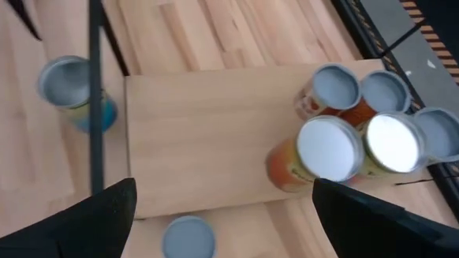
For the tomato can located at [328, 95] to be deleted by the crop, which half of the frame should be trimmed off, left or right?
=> right
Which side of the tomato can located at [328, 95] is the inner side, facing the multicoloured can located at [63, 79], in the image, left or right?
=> left
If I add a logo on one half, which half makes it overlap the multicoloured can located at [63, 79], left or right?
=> left
